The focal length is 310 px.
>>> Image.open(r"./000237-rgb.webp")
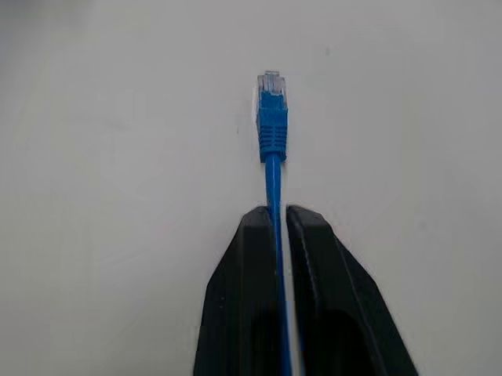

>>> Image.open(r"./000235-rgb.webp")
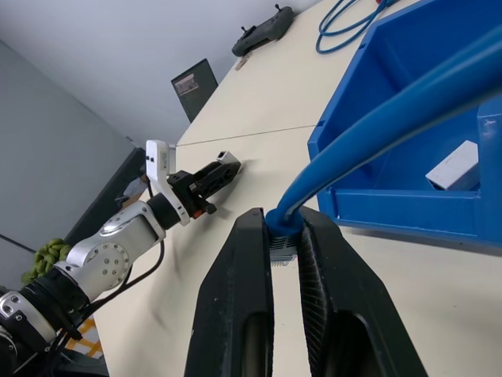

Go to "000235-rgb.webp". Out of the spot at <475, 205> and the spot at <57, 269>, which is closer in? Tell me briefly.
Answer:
Pretty sure it's the spot at <475, 205>.
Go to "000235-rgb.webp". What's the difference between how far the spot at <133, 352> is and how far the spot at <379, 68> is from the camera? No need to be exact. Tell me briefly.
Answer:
Roughly 10 centimeters farther from the camera.
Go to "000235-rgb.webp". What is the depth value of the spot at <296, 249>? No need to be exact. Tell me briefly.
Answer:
Somewhere near 9 centimeters.
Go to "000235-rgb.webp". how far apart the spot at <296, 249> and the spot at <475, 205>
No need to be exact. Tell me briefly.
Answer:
About 12 centimeters apart.
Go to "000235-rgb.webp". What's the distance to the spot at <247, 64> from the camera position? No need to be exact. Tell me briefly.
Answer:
I'd estimate 76 centimeters.
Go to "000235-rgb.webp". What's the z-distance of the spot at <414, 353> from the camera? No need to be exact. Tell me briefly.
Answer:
It's about 5 centimeters away.
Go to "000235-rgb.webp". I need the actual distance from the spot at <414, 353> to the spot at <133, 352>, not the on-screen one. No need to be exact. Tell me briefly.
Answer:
Roughly 40 centimeters in a straight line.
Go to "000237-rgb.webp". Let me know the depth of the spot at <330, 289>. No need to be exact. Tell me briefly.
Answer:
It's about 6 centimeters away.
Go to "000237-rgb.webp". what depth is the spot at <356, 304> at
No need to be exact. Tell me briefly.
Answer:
6 centimeters, roughly.
